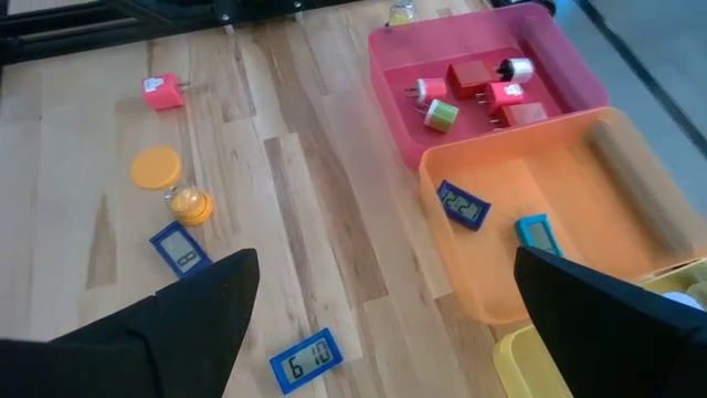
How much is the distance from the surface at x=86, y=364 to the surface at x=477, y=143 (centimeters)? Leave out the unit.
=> 40
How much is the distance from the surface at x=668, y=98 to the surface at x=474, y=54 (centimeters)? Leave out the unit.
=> 173
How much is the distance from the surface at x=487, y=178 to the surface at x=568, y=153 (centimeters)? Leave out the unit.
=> 12
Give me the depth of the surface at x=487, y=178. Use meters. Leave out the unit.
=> 0.44
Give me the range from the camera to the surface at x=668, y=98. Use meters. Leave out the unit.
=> 1.67
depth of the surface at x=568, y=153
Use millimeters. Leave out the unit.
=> 462
